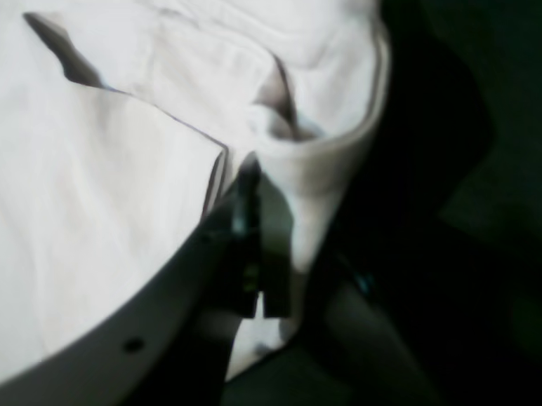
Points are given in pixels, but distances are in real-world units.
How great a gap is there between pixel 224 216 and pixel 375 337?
4.4cm

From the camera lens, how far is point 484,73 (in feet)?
0.271

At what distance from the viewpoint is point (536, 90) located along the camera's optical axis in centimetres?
7.7

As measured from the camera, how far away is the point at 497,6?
0.079 m

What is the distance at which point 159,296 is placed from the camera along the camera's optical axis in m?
0.069

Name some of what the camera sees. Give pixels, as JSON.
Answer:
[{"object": "shirt", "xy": [50, 203]}]

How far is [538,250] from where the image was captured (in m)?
0.081

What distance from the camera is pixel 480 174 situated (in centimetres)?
8.6

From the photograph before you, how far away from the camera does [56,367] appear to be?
54 millimetres

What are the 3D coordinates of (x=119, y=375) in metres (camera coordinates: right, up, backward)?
(-0.020, -0.023, -0.052)

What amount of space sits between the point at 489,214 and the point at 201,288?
66 mm

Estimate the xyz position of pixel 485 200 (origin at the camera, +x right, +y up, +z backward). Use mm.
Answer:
(49, 0, -86)

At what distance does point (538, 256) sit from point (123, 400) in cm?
8.4

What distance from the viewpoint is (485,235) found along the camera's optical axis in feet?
0.280
